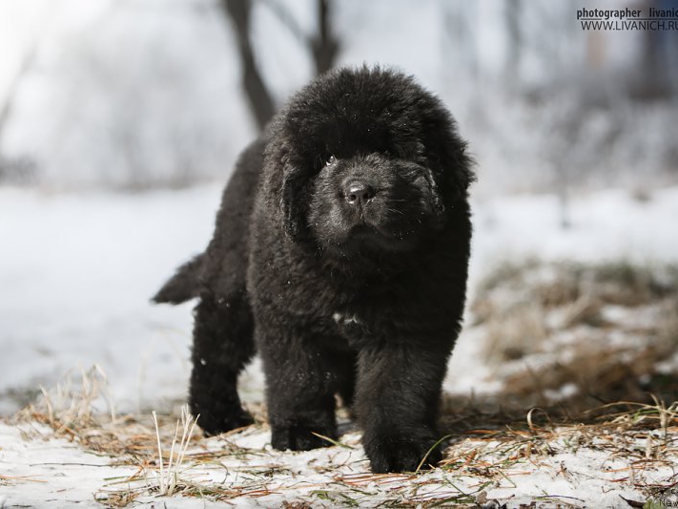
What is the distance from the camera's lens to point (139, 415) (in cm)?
414

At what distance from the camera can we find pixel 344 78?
10.1ft

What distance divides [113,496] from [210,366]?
1.40 metres

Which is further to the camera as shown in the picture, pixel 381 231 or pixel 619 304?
pixel 619 304

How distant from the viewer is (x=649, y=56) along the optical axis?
11414 mm

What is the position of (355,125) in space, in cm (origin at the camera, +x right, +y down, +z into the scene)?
(7, -53, 293)

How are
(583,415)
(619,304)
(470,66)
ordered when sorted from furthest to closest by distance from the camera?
(470,66)
(619,304)
(583,415)

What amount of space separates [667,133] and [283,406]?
34.2 feet

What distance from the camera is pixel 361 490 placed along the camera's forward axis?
2594 mm

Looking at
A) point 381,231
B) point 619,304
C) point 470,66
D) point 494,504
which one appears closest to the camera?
point 494,504

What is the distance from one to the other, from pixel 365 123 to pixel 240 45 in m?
6.35

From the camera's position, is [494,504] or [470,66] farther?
[470,66]

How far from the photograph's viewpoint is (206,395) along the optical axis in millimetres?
3815

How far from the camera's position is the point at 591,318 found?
774 centimetres

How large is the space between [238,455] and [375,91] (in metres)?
1.67

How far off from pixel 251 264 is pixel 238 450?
0.86 meters

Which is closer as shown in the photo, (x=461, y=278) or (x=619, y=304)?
(x=461, y=278)

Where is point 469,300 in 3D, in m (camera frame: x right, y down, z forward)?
(1.52, 0.53, 8.37)

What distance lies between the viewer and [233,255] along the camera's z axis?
12.3 feet

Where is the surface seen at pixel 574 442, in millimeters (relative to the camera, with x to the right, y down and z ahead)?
(987, 787, 3028)

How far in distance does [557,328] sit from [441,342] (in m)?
4.89

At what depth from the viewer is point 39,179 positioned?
11104 millimetres

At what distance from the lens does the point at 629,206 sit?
10.6 metres
